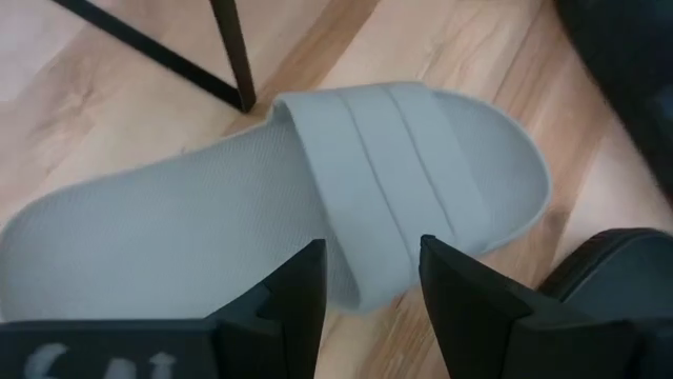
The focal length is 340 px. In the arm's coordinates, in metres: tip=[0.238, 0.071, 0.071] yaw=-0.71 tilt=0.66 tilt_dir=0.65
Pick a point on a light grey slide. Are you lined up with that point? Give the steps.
Light grey slide: pixel (380, 164)
Where the gripper would land if lowered straight down: (355, 260)
Gap right in the picture ~ 0.012 m
Gap up in the picture ~ 0.040 m
Picture right, in the arm's axes = (cos(yaw), sin(yaw)) = (cos(-0.71), sin(-0.71)) = (0.758, -0.652)
Picture up, in the arm's axes = (-sin(yaw), cos(yaw)) = (0.652, 0.758)
Move = gap right * picture right + gap up * picture up = 0.012 * (0.758, -0.652) + 0.040 * (0.652, 0.758) = (0.035, 0.022) m
Target = tip + move = (0.238, 0.071) + (0.035, 0.022) = (0.273, 0.093) m
Length of the move = sqrt(0.035**2 + 0.022**2) = 0.041 m
Lined up (within 0.02 m)? 0.041 >= 0.02, so no
